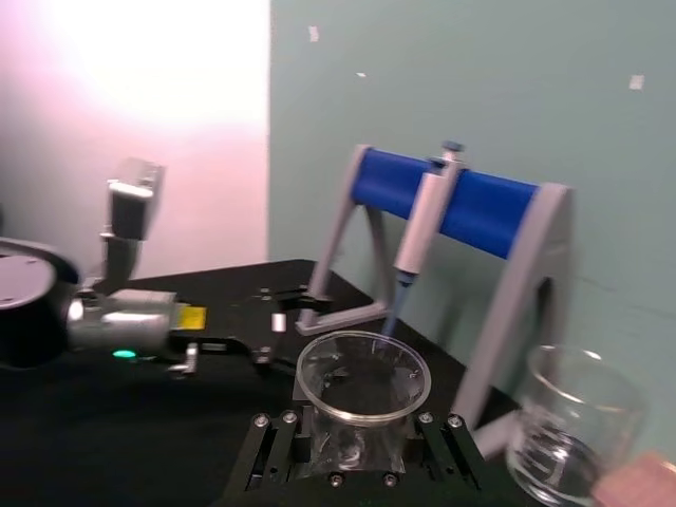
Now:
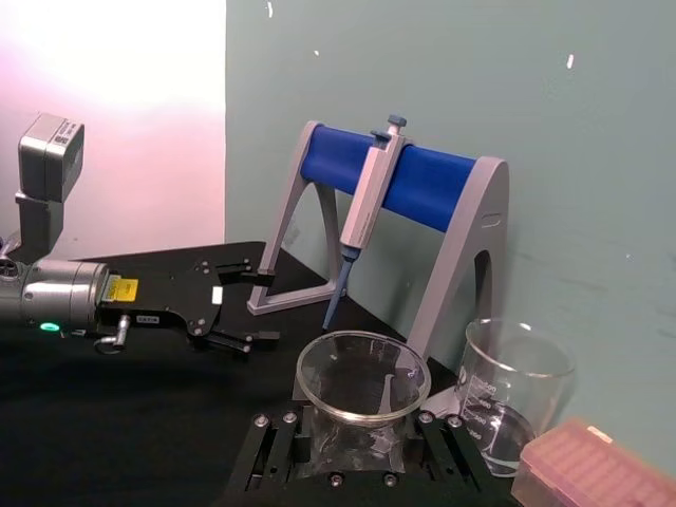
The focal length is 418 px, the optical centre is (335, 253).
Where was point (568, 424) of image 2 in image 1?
[642, 459]
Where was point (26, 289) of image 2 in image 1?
[106, 319]
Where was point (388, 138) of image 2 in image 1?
[445, 165]
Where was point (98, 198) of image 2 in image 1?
hidden
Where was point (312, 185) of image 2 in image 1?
[361, 207]
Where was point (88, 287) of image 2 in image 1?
[161, 317]
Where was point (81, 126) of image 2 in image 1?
[161, 167]
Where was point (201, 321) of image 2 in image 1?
[265, 349]
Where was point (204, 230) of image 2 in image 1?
[246, 248]
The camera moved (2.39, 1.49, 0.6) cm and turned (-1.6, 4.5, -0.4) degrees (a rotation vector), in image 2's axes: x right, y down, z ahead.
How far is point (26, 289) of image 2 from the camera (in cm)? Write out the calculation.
In image 1: (106, 319)
Lens distortion: small
Corrected for the turn = (106, 319) rotated by (1.6, -4.5, 0.4) degrees = (62, 308)
Parallax in x = 62 − 26 = 36 px
Pixels from centre = 62 − 335 = -273 px
Depth = (focal length × move right − pixels from centre × move ahead) ÷ parallax = (418 × 2.39 − (-273) × 0.6) ÷ 36 = (999.02 − (-163.8)) ÷ 36 = 1162.82 ÷ 36 = 32.3 cm
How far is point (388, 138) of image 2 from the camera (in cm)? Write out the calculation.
In image 1: (445, 165)
Lens distortion: small
Corrected for the turn = (445, 165) rotated by (1.6, -4.5, 0.4) degrees = (412, 155)
Parallax in x = 412 − 388 = 24 px
Pixels from centre = 412 − 335 = 77 px
Depth = (focal length × move right − pixels from centre × move ahead) ÷ parallax = (418 × 2.39 − 77 × 0.6) ÷ 24 = (999.02 − 46.2) ÷ 24 = 952.82 ÷ 24 = 39.7 cm
